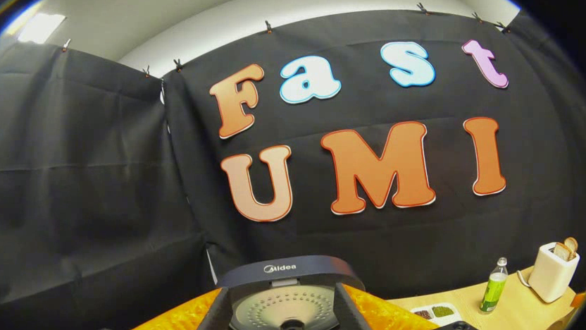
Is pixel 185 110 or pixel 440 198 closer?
pixel 440 198

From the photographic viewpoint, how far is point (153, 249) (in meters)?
0.686

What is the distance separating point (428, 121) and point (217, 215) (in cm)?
99.9

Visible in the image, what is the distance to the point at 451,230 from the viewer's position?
2.011 feet

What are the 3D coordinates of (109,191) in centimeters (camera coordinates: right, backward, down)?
(-64.4, -59.5, 8.2)

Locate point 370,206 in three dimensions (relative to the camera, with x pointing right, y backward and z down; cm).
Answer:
(25.5, -69.0, 14.6)

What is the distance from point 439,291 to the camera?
59.1 cm

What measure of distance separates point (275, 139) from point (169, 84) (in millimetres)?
829

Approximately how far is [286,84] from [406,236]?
77.1 cm

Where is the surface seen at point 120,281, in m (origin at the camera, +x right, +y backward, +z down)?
(-0.563, -0.478, 0.415)

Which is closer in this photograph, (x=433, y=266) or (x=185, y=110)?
(x=433, y=266)

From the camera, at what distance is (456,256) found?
59.6 cm

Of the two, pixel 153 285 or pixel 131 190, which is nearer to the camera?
pixel 153 285

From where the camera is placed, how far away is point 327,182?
0.745m

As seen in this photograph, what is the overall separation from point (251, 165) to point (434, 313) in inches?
35.18

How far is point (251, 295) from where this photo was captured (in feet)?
0.744

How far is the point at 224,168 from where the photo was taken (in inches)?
37.12

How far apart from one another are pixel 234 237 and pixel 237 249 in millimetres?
67

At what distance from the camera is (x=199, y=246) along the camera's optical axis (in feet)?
3.153

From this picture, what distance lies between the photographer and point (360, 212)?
695 mm

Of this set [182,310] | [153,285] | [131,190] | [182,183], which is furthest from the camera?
[182,183]

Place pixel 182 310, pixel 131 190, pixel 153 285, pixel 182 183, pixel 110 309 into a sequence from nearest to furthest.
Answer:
pixel 182 310 < pixel 110 309 < pixel 153 285 < pixel 131 190 < pixel 182 183

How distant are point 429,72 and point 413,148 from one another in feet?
1.234
